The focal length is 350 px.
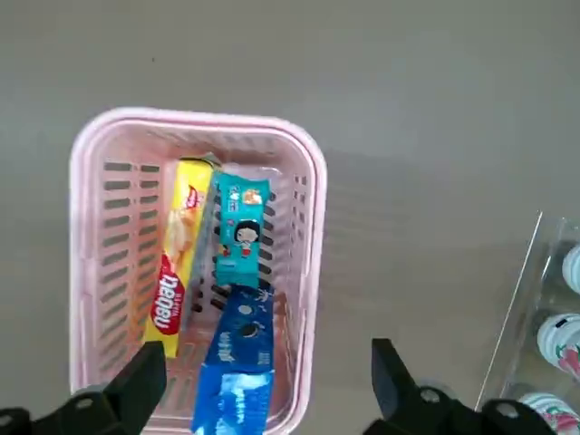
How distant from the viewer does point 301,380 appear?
0.970 ft

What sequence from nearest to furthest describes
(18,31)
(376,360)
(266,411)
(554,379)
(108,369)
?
1. (376,360)
2. (266,411)
3. (108,369)
4. (18,31)
5. (554,379)

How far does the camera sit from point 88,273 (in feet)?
0.947

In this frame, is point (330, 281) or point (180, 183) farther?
point (330, 281)

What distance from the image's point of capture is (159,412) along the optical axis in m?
0.315

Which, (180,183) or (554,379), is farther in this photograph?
(554,379)

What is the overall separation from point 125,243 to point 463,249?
39.0 centimetres

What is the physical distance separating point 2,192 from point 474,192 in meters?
0.574

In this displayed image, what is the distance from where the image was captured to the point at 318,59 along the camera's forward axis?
1.343ft

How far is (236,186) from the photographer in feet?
1.289

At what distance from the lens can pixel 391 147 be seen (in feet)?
1.385

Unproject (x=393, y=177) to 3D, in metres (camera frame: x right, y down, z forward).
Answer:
(0.125, -0.051, 0.426)

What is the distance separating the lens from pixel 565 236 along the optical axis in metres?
0.437

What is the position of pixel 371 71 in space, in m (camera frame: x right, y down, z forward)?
(0.094, -0.174, 0.412)

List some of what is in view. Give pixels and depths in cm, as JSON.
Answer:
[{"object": "teal packet", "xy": [240, 230], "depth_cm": 39.4}, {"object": "pink basket", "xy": [308, 236], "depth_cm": 27.9}, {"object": "blue packet", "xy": [236, 368], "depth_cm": 26.4}, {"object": "yellow packet", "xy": [175, 283], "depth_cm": 33.7}]

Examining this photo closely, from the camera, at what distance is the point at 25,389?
1.471 ft

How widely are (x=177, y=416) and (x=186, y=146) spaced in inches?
10.16

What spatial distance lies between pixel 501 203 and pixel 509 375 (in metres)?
0.228
